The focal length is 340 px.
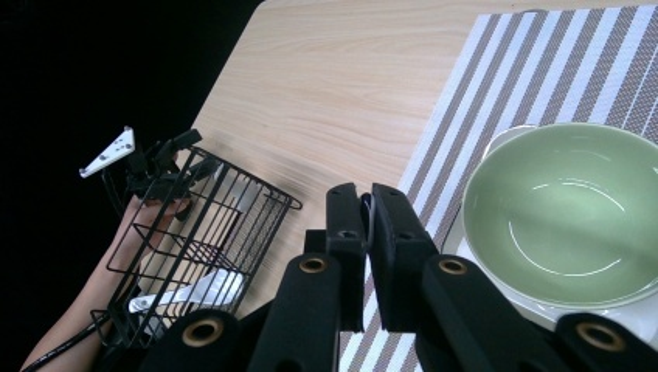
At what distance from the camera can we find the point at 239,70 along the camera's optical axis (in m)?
0.658

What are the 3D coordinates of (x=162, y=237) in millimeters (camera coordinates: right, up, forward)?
(-270, -85, 545)

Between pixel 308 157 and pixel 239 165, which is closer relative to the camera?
pixel 308 157

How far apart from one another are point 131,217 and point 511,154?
1.646ft

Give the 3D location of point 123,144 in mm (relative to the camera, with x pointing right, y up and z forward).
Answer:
(-281, 56, 459)

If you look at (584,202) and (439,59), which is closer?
(584,202)

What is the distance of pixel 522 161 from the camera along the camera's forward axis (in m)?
0.251

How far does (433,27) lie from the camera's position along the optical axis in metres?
0.415

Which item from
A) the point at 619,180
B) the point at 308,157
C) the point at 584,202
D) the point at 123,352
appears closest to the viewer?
the point at 619,180

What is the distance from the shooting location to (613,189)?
23.5cm

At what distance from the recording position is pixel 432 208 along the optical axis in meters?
0.332

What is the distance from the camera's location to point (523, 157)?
0.248 metres

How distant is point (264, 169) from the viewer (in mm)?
504

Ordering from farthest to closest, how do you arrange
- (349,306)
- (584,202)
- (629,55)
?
(629,55) → (584,202) → (349,306)

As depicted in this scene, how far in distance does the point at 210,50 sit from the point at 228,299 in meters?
0.824

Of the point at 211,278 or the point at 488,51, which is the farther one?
the point at 211,278

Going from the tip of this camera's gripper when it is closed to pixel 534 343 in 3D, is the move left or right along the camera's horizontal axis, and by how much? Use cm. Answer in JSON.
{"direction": "right", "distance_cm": 2.2}

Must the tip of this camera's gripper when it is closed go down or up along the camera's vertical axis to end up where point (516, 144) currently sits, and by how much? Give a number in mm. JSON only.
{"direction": "up", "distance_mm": 36}

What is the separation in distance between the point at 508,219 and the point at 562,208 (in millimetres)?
39

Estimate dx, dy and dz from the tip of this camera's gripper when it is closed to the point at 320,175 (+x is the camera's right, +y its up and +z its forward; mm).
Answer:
(-19, 19, 321)

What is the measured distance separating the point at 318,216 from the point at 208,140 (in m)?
0.329

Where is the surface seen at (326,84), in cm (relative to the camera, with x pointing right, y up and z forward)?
(-0.3, 14.8, 49.1)

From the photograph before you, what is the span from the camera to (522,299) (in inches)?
10.21

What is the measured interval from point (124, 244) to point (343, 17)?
18.90 inches

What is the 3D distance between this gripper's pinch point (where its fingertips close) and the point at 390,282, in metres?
0.038

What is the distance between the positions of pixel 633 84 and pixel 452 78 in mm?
154

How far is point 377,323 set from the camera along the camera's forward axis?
0.322m
